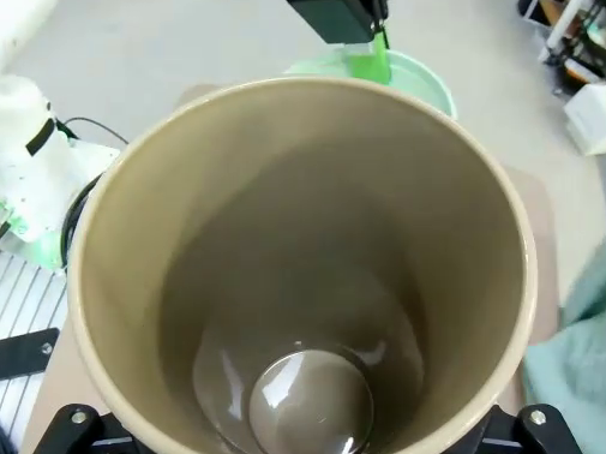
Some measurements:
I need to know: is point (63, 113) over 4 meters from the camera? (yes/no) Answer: No.
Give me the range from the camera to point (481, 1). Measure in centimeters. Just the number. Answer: 253.9
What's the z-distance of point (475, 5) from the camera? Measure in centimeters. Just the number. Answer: 248.7
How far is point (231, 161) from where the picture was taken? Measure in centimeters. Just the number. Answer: 12.3
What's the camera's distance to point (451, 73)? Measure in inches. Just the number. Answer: 81.3
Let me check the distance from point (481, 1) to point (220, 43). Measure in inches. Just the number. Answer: 73.0
